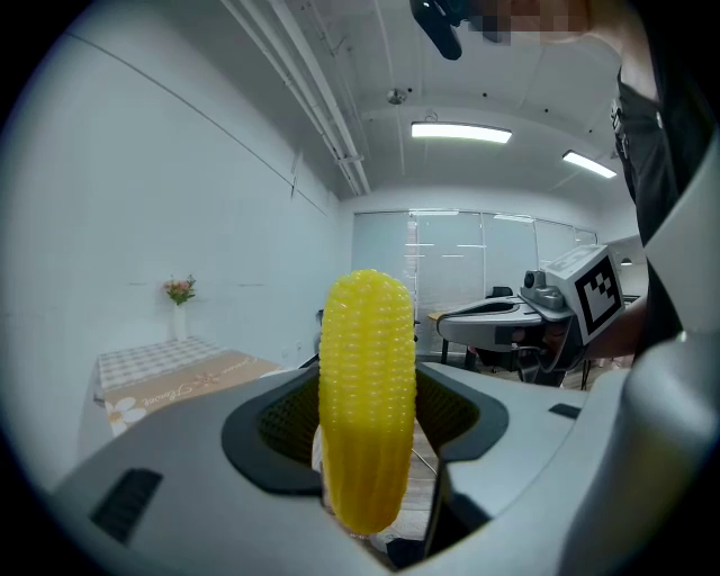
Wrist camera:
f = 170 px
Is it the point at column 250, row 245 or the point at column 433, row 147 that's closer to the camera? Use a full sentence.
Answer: In the comparison between the point at column 250, row 245 and the point at column 433, row 147, the closer to the camera is the point at column 250, row 245.
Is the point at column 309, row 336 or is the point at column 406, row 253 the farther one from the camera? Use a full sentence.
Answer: For the point at column 309, row 336 versus the point at column 406, row 253, the deeper object is the point at column 406, row 253.
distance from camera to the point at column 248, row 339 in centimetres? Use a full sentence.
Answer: The z-distance from the camera to the point at column 248, row 339 is 118 cm.
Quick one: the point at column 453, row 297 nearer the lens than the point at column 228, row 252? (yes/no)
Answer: no
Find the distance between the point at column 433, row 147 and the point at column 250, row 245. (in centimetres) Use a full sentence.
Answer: The distance separating the point at column 433, row 147 and the point at column 250, row 245 is roughly 345 cm.
